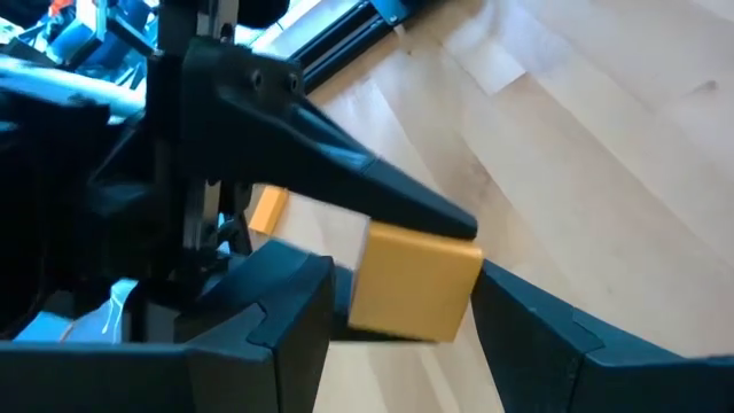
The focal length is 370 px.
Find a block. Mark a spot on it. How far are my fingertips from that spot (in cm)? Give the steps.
Where the fingertips would meet: at (404, 275), depth ≈ 11.0 cm
Block: at (416, 273), depth ≈ 11.3 cm
Forward = object depth − fingertip depth = 11.3 − 11.0 = 0.3 cm
Right of the fingertips ≈ 0.4 cm
Down from the fingertips ≈ 0.0 cm
Straight-line distance = √(forward² + right² + down²) = √(0.3² + 0.4² + 0.0²) = 0.5 cm
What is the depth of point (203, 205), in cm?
12.9
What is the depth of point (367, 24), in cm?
54.5
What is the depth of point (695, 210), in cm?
27.8
